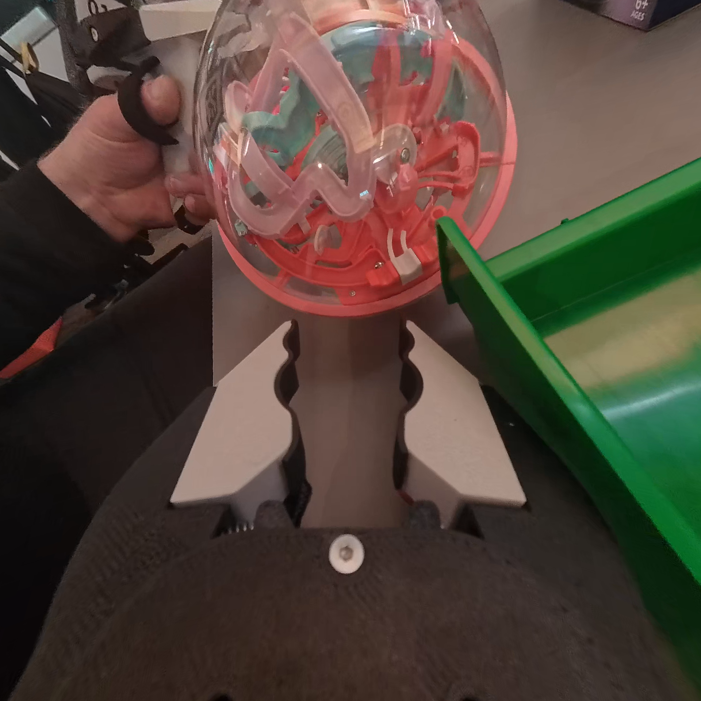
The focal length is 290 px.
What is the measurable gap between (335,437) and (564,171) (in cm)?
24.7

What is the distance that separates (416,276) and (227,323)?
19.4 cm

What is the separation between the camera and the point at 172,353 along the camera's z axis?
0.288 meters

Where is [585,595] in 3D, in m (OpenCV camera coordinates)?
(0.038, 0.040, 0.048)

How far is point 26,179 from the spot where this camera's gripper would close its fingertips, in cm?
29.0

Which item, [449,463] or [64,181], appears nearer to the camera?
[449,463]

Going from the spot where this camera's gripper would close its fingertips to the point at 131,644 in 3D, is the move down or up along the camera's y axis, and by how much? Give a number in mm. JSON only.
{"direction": "down", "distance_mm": 55}

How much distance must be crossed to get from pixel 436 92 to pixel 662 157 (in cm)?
18.4

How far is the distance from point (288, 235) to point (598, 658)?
14.8 cm

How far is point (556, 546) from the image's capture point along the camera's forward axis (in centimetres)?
5.4

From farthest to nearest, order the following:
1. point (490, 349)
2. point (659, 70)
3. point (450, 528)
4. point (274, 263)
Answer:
point (659, 70) > point (274, 263) > point (490, 349) > point (450, 528)

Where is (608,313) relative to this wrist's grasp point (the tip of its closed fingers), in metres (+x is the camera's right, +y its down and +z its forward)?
(0.141, -0.005, 0.008)

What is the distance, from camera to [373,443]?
0.176 m

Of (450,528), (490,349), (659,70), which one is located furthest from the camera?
(659,70)

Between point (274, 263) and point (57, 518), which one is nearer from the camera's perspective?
point (274, 263)

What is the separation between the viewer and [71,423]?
0.284 meters

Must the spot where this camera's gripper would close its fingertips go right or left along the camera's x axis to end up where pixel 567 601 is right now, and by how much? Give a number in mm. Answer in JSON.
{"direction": "right", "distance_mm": 32}

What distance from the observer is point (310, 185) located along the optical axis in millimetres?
117

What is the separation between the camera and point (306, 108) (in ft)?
0.364

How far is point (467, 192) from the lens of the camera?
134 millimetres

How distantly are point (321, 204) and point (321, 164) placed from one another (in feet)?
0.056

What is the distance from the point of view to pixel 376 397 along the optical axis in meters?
0.188

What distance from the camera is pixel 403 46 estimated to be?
0.350 ft

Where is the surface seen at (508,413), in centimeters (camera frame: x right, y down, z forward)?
(4.4, 1.8, 8.3)

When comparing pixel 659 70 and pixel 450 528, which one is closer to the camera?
pixel 450 528

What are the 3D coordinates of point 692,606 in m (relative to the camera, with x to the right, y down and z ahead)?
(0.070, 0.053, 0.060)

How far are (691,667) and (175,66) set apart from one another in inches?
14.03
